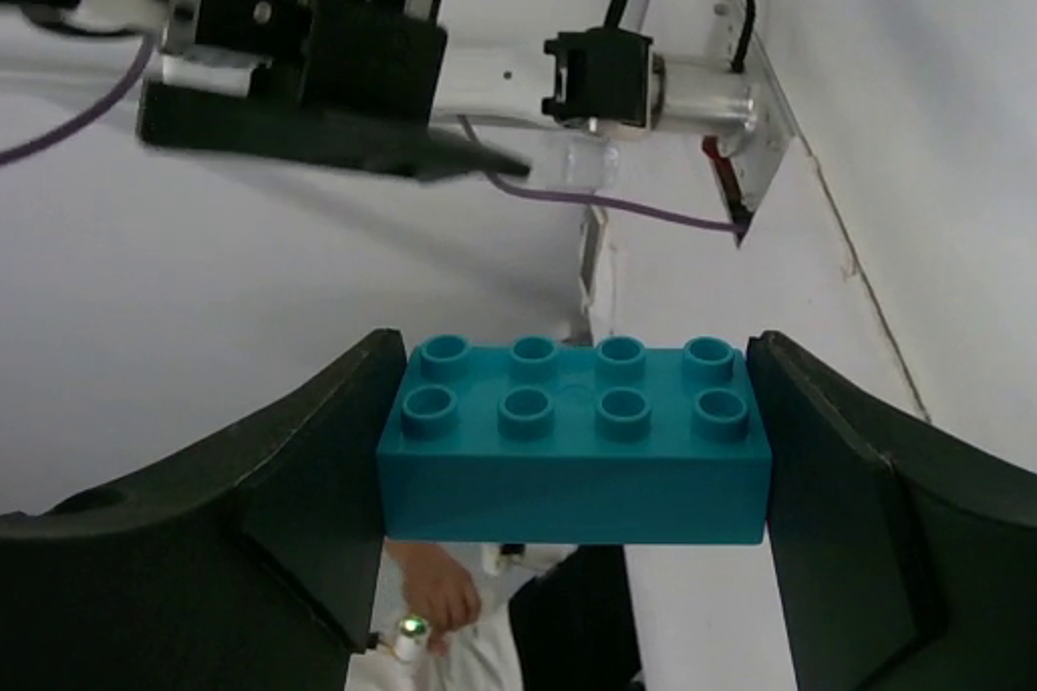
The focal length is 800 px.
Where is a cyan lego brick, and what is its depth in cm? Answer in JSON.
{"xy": [534, 442], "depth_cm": 12.4}
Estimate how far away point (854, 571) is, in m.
0.090
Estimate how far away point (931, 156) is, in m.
0.430
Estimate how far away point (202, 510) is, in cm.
7.0
